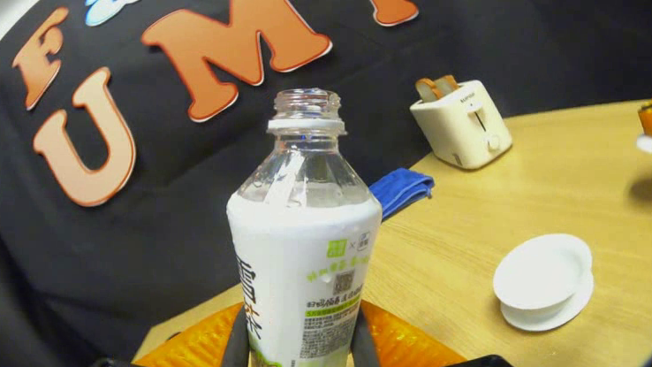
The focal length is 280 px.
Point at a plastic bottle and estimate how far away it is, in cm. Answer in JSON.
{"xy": [303, 209], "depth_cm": 9.4}
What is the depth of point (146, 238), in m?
0.657
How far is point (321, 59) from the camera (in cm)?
63.7
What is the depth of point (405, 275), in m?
0.358
